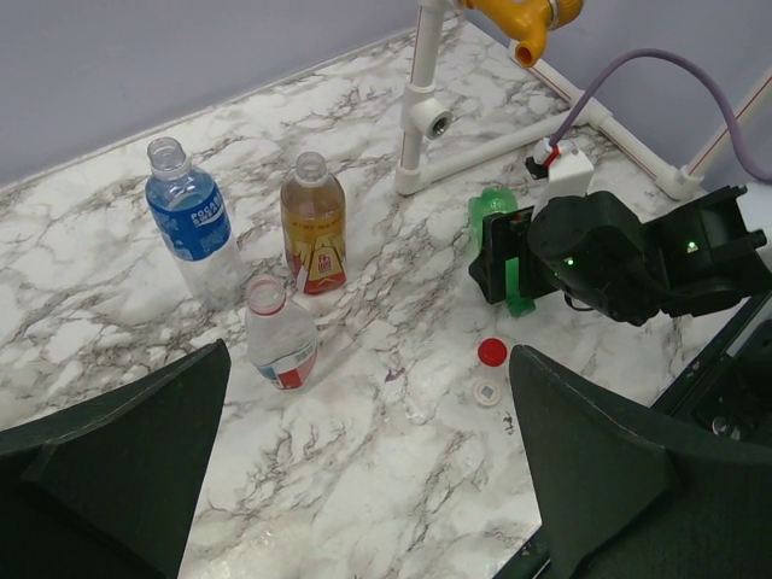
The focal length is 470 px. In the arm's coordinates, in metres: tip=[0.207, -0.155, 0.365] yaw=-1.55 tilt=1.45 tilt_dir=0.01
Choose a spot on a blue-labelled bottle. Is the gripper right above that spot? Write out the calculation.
Blue-labelled bottle: pixel (183, 196)
Spot straight below the gripper: (345, 517)
Offset right in the image: about -0.155 m
Offset up in the image: about 0.226 m
Image right, in the arm's axes = (cos(yaw), sin(yaw)) = (cos(-1.55), sin(-1.55)) = (0.021, -1.000)
Image up, in the arm's axes = (-sin(yaw), cos(yaw)) = (1.000, 0.021)
Move = offset right * image right + offset up * image up = -0.155 * (0.021, -1.000) + 0.226 * (1.000, 0.021) = (0.223, 0.160) m
Goal = tip + move = (0.207, -0.155) + (0.223, 0.160) = (0.430, 0.005) m
Length of the move = sqrt(0.223^2 + 0.160^2) = 0.274 m
Lined up (within 0.02 m)? 0.274 >= 0.02, so no
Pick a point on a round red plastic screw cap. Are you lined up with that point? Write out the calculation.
Round red plastic screw cap: pixel (491, 352)
Spot straight below the gripper: (345, 517)
Offset right in the image: about 0.157 m
Offset up in the image: about 0.174 m
Image right, in the arm's axes = (cos(yaw), sin(yaw)) = (cos(-1.55), sin(-1.55)) = (0.021, -1.000)
Image up, in the arm's axes = (-sin(yaw), cos(yaw)) = (1.000, 0.021)
Move = offset right * image right + offset up * image up = 0.157 * (0.021, -1.000) + 0.174 * (1.000, 0.021) = (0.177, -0.153) m
Goal = tip + move = (0.207, -0.155) + (0.177, -0.153) = (0.384, -0.308) m
Length of the move = sqrt(0.177^2 + (-0.153)^2) = 0.234 m
Lined up (within 0.02 m)? 0.234 >= 0.02, so no
